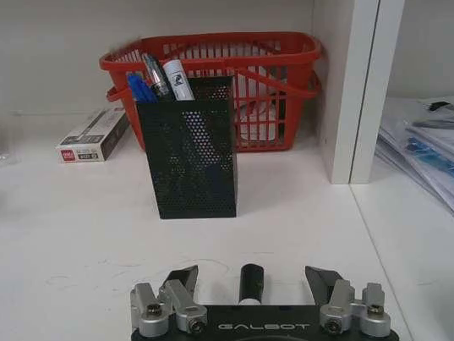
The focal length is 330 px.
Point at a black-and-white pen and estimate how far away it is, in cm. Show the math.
Position in the image: (248, 283)
Edges: (240, 283), (263, 284)
Apparent span = √((263 - 240)² + (284 - 283)²) = 23 px
Physical span ≈ 1.5 cm
Distance from the camera = focal length · physical span / apparent span = 330 · 1.5 / 23 = 21.5 cm
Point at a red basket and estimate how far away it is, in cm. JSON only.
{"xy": [257, 79], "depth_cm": 32.5}
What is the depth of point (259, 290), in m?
0.212
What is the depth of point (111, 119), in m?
0.459
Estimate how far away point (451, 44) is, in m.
0.460
